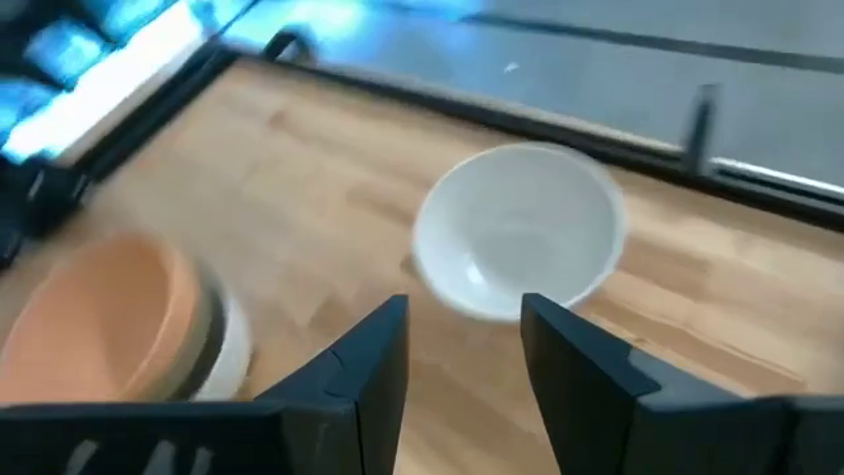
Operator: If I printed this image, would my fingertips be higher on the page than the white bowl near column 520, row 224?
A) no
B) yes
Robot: A
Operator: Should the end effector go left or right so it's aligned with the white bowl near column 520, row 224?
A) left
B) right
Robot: B
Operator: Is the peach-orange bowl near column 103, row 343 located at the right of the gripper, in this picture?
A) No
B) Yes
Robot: A
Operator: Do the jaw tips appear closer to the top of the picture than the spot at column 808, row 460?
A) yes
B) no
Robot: A
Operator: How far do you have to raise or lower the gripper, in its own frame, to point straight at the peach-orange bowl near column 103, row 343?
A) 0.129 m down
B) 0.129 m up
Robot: A
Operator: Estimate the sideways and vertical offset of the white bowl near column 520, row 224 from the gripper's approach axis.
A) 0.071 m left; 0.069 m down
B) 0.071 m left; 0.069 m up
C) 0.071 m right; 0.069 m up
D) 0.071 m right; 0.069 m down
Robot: D
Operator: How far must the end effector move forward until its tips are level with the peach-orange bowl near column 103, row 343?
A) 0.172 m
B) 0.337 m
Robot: A
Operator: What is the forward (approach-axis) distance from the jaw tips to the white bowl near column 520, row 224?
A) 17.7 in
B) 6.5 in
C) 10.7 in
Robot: C
